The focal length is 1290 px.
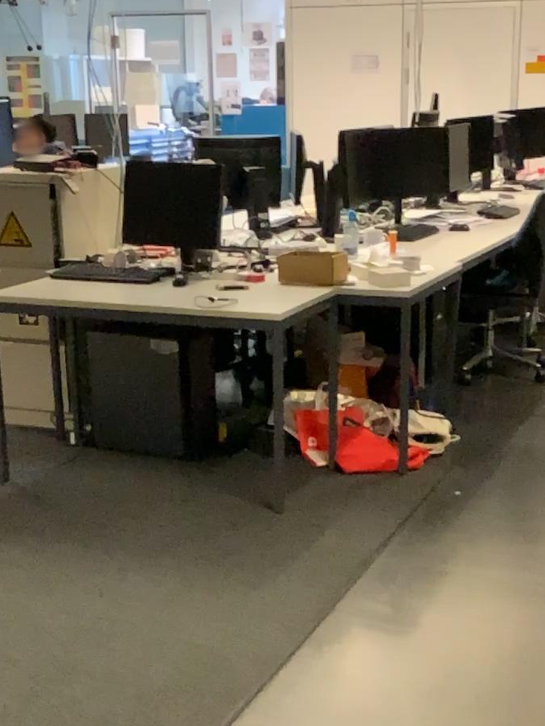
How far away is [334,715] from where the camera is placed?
3098 millimetres

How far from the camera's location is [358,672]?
3324mm

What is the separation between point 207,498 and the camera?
4675 mm

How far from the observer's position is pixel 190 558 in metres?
4.11

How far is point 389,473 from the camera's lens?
16.1 feet

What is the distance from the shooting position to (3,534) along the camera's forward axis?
4.35 meters

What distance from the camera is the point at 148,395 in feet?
16.5
